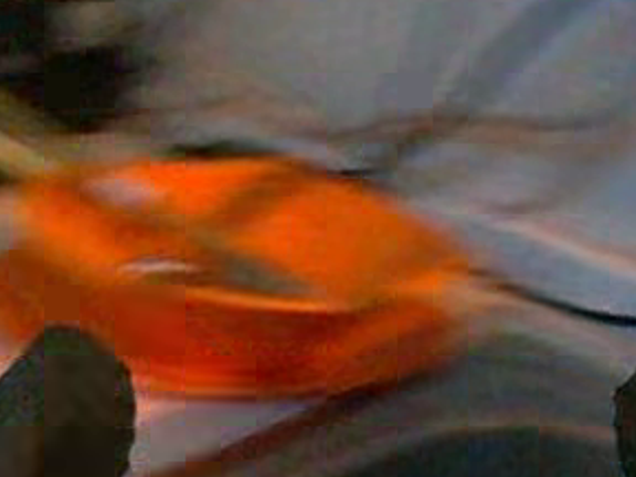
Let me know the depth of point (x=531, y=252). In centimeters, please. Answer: The camera sees point (x=531, y=252) at a depth of 50.9 cm.
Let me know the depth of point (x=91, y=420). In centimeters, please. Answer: The camera sees point (x=91, y=420) at a depth of 8.7 cm.
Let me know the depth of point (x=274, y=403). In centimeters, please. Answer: The camera sees point (x=274, y=403) at a depth of 36.2 cm.
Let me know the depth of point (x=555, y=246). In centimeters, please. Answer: The camera sees point (x=555, y=246) at a depth of 50.2 cm.
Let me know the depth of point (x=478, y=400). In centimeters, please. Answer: The camera sees point (x=478, y=400) at a depth of 39.6 cm.
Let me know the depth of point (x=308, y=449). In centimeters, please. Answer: The camera sees point (x=308, y=449) at a depth of 34.0 cm.
